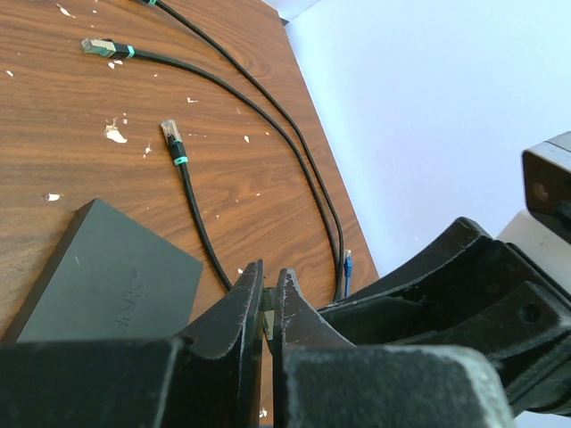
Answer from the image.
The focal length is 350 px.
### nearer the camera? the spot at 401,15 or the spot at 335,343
the spot at 335,343

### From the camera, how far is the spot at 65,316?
approx. 7.7 in

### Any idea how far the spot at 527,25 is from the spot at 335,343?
approx. 27.4 in

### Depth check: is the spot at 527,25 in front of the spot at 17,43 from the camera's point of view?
no

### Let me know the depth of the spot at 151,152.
approx. 12.4 in

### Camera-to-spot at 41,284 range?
approx. 7.9 in

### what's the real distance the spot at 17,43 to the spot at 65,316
approx. 7.8 in

